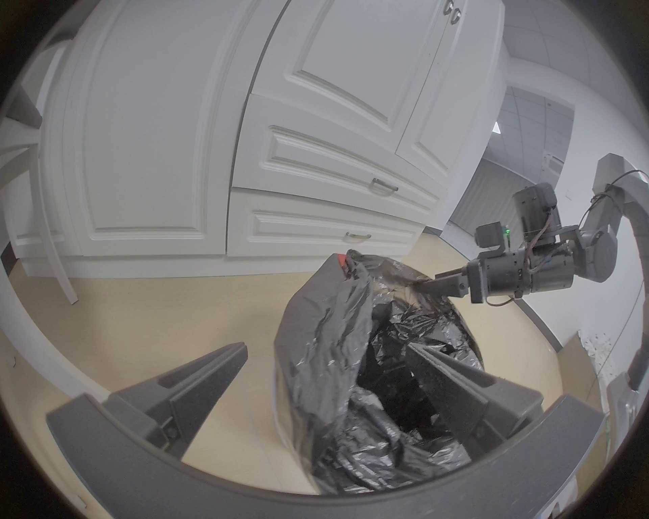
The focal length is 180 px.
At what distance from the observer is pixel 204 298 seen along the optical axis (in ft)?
1.25

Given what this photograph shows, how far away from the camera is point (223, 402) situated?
0.23 m

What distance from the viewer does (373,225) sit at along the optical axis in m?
0.58

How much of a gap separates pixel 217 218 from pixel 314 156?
0.26m

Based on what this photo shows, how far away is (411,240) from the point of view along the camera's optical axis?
767 mm

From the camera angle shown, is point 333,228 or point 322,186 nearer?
point 322,186

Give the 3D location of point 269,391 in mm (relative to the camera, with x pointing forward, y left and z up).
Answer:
(275, 102, -249)

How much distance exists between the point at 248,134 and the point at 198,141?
0.10 meters

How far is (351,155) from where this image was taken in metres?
0.38

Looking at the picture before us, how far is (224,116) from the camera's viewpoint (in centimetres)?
23.1

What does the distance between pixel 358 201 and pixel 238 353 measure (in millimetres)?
479

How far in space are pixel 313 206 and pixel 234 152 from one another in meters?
0.23

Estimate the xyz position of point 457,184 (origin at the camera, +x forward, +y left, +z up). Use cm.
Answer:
(159.4, -152.3, 85.8)

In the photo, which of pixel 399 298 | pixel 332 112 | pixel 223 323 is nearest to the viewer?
pixel 399 298

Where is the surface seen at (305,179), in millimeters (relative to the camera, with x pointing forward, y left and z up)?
(377, 42, 183)

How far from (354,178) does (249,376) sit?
511mm

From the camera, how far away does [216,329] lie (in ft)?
1.10

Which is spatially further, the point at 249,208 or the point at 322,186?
the point at 322,186

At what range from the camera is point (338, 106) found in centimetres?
29.9

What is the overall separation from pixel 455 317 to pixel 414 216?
549 mm

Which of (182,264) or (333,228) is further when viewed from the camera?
(333,228)

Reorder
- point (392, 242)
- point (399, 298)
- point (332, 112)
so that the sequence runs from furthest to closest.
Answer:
1. point (392, 242)
2. point (332, 112)
3. point (399, 298)

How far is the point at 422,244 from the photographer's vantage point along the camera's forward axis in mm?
1459
